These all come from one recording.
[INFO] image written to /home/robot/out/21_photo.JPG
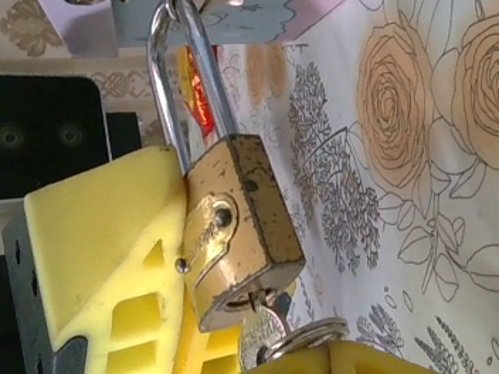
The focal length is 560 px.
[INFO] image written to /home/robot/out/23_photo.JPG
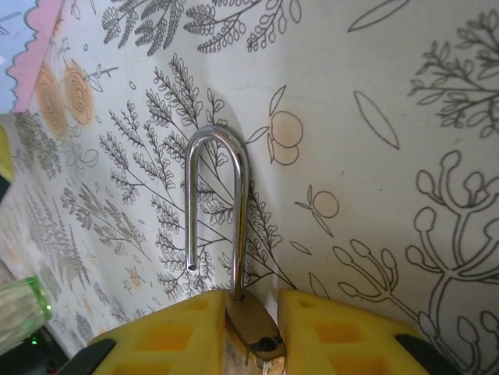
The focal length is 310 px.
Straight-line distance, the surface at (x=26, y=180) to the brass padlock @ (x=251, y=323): 0.269 metres.
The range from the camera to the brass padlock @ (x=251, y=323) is 0.089 metres.
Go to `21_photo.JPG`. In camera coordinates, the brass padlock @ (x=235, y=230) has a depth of 0.094 metres.
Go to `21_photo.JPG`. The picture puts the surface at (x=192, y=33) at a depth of 0.113 metres.
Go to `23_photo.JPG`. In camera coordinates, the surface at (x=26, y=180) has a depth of 0.265 metres.
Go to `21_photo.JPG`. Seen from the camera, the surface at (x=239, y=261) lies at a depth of 0.093 metres.
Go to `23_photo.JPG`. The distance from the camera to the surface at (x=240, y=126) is 0.084 metres.
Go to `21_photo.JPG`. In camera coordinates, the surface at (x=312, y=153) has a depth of 0.191 metres.
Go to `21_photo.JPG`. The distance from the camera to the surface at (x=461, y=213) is 0.103 metres.
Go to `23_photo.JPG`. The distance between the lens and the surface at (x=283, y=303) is 0.084 metres.
